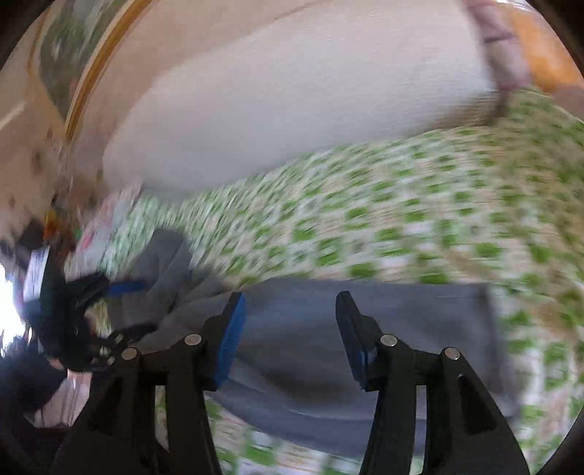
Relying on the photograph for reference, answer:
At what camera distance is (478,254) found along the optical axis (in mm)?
175

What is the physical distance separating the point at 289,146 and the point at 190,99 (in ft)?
1.031

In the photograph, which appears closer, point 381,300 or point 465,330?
point 465,330

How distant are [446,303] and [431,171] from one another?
0.216m

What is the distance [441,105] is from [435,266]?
436mm

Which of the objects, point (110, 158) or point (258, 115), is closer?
point (258, 115)

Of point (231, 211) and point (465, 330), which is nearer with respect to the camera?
point (465, 330)

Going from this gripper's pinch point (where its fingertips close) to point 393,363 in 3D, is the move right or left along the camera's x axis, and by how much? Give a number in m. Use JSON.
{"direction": "right", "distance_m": 0.033}

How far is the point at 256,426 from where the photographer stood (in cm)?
15.3

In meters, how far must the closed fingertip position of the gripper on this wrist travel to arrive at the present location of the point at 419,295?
0.131

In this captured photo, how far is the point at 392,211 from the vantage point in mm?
281

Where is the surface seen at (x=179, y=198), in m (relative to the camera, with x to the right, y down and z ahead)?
(-0.406, -0.155, 0.752)

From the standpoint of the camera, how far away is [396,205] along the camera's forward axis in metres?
0.281

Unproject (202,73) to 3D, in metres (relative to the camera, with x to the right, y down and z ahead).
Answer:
(-0.224, -0.431, 0.429)

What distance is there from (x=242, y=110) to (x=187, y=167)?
275 millimetres

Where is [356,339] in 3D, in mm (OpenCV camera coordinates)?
(26, 38, 79)

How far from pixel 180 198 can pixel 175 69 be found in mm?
460

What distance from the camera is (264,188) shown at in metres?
0.488

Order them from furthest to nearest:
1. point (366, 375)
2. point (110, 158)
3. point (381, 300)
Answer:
point (110, 158)
point (381, 300)
point (366, 375)

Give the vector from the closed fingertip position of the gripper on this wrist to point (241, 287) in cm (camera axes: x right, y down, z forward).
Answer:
(-7.2, 3.1, 19.1)

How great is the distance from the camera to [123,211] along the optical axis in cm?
61.6

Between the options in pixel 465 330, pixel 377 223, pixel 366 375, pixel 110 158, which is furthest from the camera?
pixel 110 158

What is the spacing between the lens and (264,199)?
1.500 feet

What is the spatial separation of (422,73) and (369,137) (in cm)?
21.8

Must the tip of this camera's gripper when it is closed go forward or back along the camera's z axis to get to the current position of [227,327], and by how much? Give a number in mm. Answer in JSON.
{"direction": "back", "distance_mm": 44}

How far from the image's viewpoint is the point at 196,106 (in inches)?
19.67

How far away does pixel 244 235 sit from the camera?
0.417m
